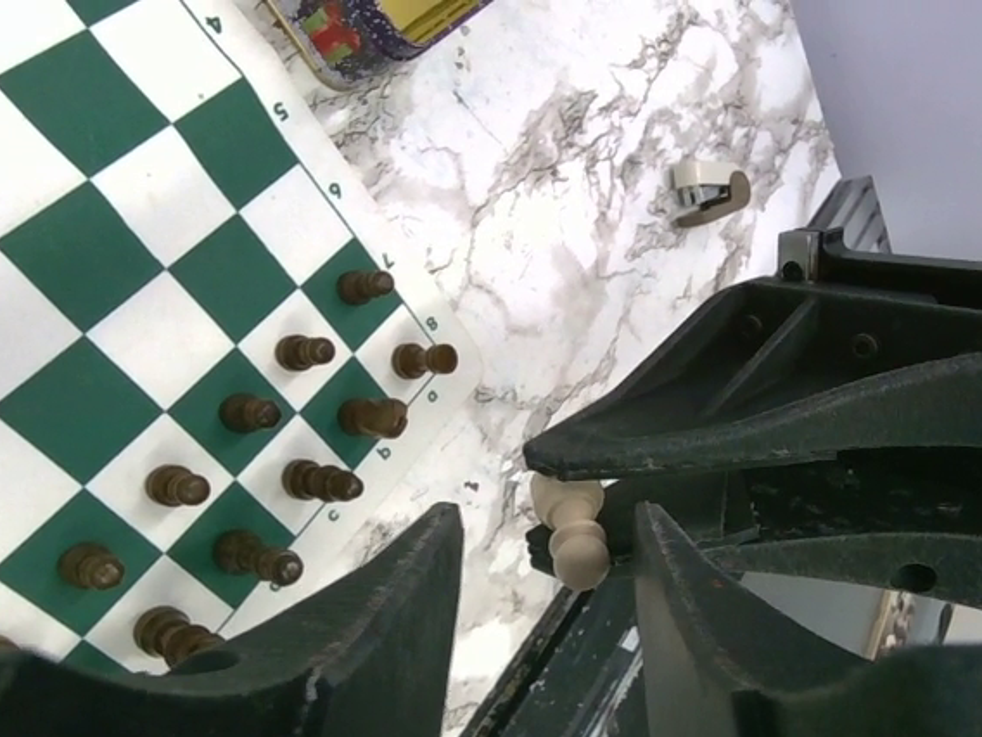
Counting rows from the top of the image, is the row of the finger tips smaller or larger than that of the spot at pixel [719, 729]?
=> Smaller.
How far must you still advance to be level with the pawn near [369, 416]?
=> 127 millimetres.
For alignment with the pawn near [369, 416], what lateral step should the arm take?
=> 83 millimetres left.
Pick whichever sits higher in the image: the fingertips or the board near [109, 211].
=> The board near [109, 211].
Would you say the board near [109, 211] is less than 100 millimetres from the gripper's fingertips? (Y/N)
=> N.
